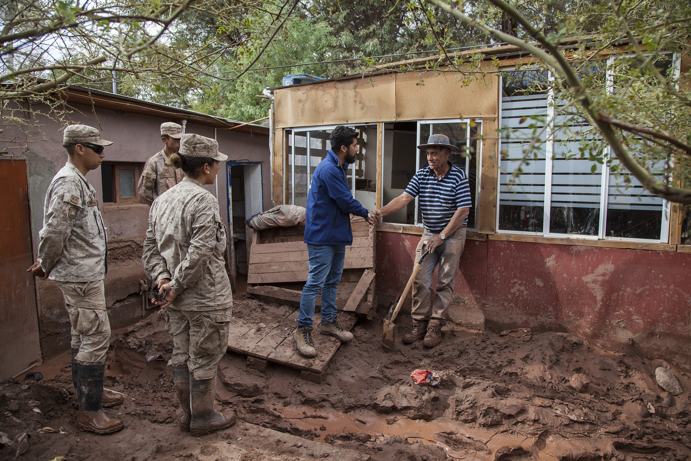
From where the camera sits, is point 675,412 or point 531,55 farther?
point 531,55

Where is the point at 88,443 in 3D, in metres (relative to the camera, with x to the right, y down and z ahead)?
(-1.83, 1.51, 3.00)

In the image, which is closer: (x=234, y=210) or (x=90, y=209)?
(x=90, y=209)

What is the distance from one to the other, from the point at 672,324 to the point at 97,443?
551 cm

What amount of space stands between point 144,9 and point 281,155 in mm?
4229

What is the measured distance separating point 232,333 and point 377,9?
535 inches

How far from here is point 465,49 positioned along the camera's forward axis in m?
6.05

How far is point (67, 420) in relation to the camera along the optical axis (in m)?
3.34

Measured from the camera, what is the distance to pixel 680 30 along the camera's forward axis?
295 cm

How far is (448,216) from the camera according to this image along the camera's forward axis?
5062mm

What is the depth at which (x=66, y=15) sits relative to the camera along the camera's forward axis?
71.1 inches

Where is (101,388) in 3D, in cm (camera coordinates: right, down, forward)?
(-188, 122, 325)

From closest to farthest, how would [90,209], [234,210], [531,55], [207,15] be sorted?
[90,209] → [531,55] → [234,210] → [207,15]

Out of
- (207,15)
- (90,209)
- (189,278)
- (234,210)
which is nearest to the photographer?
(189,278)

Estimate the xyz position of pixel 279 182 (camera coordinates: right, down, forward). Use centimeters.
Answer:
(-110, -80, 706)

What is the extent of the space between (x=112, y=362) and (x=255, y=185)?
198 inches

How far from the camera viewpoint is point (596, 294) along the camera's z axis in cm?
483

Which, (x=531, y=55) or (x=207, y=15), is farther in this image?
(x=207, y=15)

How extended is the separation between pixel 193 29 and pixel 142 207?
605 cm

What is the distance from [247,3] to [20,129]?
121 inches

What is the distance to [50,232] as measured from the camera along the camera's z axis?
3.08 meters

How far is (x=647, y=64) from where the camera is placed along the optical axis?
2117 mm

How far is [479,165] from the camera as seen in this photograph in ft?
17.5
